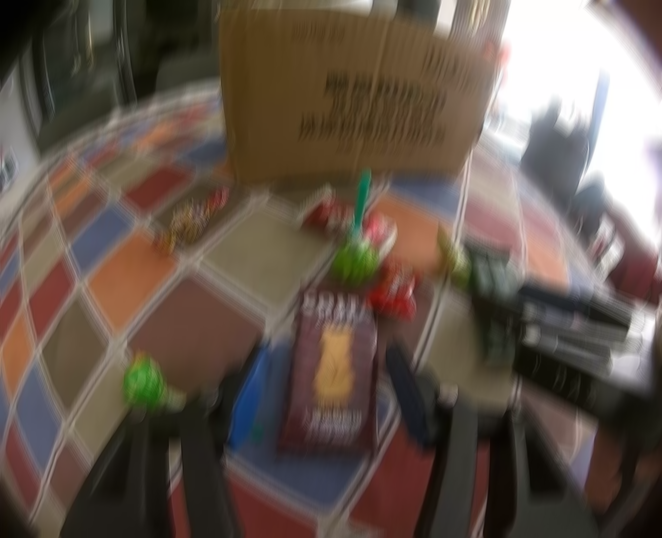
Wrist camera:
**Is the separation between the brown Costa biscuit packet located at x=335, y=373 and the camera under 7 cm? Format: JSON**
{"estimate": false}

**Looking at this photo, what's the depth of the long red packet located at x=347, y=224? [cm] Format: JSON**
{"estimate_cm": 15.8}

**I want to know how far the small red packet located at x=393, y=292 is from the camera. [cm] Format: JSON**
{"estimate_cm": 13.5}

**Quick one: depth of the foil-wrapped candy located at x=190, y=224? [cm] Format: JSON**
{"estimate_cm": 15.1}

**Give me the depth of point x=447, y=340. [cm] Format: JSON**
{"estimate_cm": 13.9}

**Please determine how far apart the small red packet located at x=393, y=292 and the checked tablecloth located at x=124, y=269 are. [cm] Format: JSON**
{"estimate_cm": 18.5}

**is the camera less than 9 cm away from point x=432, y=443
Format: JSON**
{"estimate": true}

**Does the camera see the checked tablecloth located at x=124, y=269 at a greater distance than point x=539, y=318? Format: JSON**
{"estimate": true}

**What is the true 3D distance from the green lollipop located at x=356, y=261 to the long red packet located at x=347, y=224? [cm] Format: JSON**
{"estimate_cm": 3.3}

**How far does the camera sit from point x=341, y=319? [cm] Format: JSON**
{"estimate_cm": 13.2}

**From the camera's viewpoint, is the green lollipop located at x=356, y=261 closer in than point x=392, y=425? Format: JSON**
{"estimate": false}

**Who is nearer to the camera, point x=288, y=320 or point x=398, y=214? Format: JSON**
{"estimate": "point x=288, y=320"}

